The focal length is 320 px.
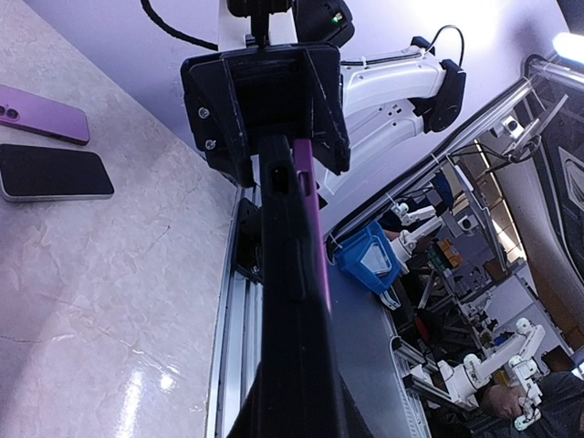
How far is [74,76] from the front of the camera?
0.41 m

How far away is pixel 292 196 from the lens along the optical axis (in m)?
0.08

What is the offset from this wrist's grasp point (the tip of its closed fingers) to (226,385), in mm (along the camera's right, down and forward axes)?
(-71, 124, 209)

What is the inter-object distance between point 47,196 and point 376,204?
68.1 centimetres

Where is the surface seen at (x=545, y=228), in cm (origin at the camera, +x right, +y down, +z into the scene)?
(375.5, 13.6, 378.5)

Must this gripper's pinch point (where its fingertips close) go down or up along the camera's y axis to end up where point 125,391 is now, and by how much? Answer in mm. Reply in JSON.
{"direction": "down", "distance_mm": 91}

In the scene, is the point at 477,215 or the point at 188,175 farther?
the point at 477,215

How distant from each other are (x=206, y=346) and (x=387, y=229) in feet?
3.92

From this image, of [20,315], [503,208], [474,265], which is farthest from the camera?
[503,208]

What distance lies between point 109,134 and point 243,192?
0.988ft

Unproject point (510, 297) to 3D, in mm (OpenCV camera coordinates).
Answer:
(2462, 889, 3009)

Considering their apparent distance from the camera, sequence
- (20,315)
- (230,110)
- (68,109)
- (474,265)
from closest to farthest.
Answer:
1. (230,110)
2. (20,315)
3. (68,109)
4. (474,265)

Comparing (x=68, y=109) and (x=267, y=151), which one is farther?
(x=68, y=109)

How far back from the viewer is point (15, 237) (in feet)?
0.68

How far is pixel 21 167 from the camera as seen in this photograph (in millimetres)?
239

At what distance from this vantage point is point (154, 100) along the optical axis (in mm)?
607

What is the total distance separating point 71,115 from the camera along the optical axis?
34.8cm

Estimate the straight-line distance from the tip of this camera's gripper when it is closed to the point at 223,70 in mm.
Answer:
149

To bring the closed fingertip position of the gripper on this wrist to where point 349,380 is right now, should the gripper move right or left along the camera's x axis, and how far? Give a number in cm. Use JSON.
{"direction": "right", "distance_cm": 9.4}

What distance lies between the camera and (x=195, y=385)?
275mm

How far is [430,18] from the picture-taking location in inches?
21.52

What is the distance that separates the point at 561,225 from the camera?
12.106 ft

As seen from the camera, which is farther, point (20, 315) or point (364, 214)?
point (364, 214)

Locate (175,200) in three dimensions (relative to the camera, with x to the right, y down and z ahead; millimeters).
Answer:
(-171, -28, 450)

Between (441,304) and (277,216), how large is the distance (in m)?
3.76

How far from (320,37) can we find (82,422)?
1.199 ft

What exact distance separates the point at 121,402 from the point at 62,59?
1.730 feet
